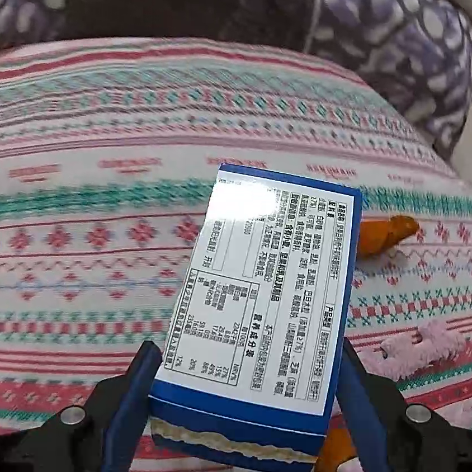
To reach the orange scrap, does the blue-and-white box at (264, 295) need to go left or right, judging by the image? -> right
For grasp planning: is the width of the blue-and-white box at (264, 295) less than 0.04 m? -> no
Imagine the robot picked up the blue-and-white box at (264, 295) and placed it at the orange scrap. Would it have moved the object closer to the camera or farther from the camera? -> farther
